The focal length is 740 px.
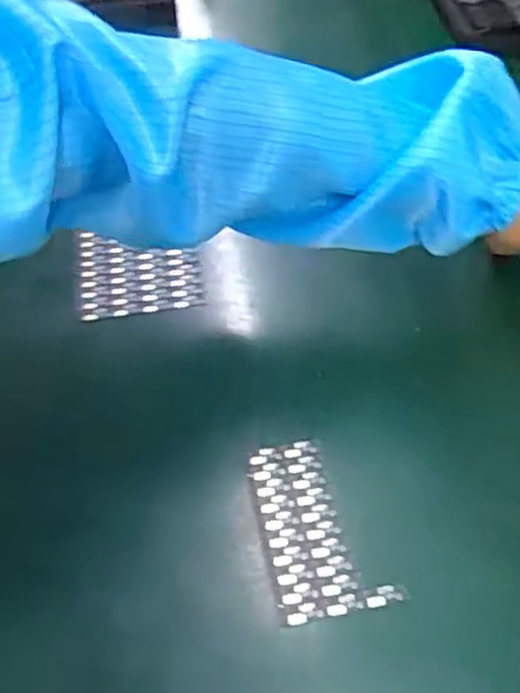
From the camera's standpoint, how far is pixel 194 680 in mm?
338

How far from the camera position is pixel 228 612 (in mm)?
361

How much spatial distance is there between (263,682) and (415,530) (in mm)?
111

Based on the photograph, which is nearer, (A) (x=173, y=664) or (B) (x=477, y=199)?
(A) (x=173, y=664)

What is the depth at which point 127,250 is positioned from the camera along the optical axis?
20.39 inches

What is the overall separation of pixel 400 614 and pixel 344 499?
70 millimetres

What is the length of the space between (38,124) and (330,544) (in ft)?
0.793

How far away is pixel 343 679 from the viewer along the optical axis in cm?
33.9

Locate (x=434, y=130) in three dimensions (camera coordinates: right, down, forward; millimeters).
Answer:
(87, -108, 372)

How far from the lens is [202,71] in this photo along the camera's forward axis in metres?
0.336

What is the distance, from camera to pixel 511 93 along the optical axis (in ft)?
1.279

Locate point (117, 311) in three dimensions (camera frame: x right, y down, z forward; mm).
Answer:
(-94, -23, 489)

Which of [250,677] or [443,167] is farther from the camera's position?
[443,167]

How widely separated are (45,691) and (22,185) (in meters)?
0.229

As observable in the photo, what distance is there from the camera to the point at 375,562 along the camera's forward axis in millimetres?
374

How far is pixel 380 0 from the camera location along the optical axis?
78.9 centimetres

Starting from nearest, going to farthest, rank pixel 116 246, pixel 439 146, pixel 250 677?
pixel 250 677, pixel 439 146, pixel 116 246

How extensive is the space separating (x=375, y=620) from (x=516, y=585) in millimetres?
74

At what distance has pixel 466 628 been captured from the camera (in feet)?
1.157

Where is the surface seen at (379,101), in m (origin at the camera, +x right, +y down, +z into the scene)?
(0.061, -0.124, 0.380)

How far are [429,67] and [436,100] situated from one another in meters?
0.027

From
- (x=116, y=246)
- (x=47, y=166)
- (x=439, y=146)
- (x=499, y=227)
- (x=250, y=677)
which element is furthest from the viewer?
(x=116, y=246)

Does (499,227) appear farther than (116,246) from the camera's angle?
No
